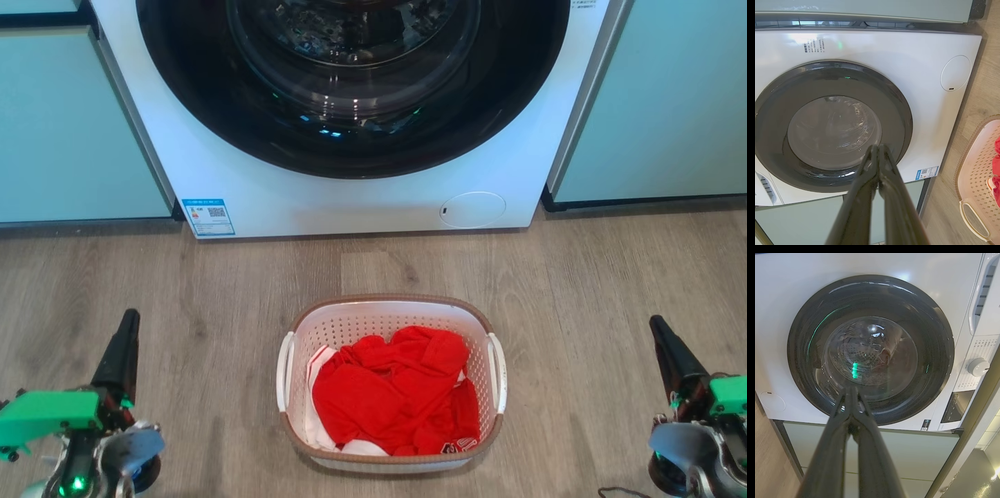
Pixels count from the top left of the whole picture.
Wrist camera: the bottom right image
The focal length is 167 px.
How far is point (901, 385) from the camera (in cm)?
55.4
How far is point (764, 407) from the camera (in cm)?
70.5
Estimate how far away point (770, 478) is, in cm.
82.5
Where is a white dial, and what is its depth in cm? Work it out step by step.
Pixel: (978, 366)
Opposite edges: (972, 375), (984, 359)
Span in the image = sqrt((984 - 972)**2 + (375 - 359)**2) = 20 px
Real span ~ 5.3 cm
Distance = focal length * real span / span in the image = 167 * 5.3 / 20 = 44.3 cm
